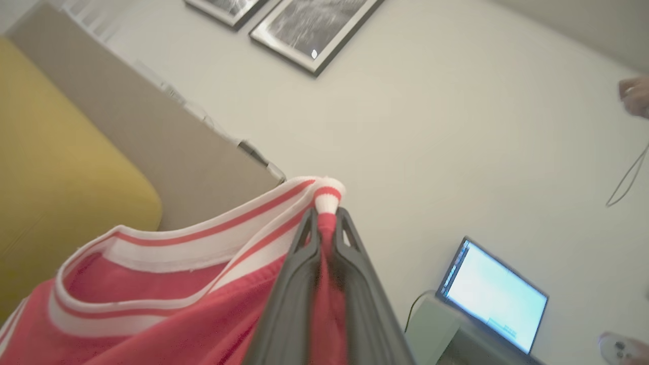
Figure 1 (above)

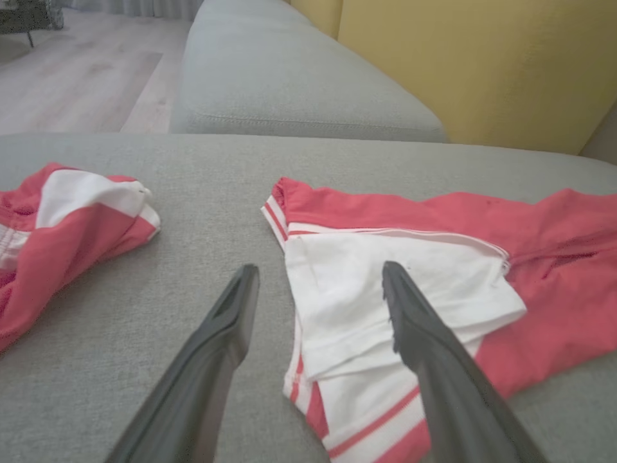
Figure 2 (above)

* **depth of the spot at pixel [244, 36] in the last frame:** 89.7 cm.
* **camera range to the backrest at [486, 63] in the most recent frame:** 61.6 cm.
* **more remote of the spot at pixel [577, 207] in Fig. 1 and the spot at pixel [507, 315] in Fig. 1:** The spot at pixel [577, 207] in Fig. 1.
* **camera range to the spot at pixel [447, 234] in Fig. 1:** 83.5 cm.
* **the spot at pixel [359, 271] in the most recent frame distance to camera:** 19.1 cm.
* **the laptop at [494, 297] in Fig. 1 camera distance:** 69.3 cm.
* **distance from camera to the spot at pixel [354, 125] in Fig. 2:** 59.1 cm.
